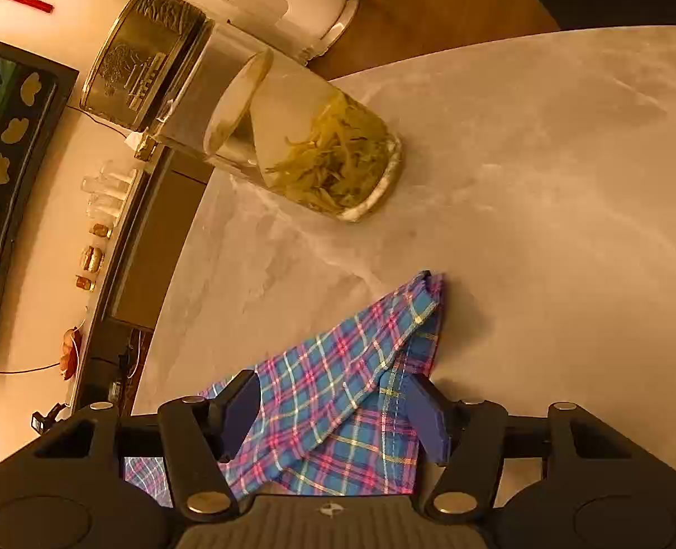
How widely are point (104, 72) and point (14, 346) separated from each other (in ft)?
5.369

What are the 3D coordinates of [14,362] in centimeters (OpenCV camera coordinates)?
(-127.6, 33.4, 124.9)

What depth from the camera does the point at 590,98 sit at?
144 millimetres

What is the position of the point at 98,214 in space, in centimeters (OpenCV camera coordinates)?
(-85.3, -21.9, 129.9)

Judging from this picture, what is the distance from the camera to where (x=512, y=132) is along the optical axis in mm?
174

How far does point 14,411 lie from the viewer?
4.167 feet

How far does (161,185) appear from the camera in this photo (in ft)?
3.848

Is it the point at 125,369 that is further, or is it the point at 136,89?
the point at 125,369

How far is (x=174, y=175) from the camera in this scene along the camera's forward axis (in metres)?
1.188

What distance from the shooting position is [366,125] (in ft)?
0.695

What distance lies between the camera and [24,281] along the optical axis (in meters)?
1.232

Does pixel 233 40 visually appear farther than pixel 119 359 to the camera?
No

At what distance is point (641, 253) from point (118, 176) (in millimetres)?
1454

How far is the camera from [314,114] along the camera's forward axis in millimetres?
195

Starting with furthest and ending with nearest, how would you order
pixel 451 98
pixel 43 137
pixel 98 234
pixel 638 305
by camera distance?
1. pixel 98 234
2. pixel 43 137
3. pixel 451 98
4. pixel 638 305

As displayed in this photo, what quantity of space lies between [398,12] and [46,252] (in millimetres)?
1448

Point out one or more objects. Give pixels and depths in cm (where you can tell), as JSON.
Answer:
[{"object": "desk", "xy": [588, 222], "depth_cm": 13.4}, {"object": "tea jar", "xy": [281, 143]}, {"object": "sleeve cuff", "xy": [365, 356]}]

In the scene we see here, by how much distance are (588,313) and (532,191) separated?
58 mm
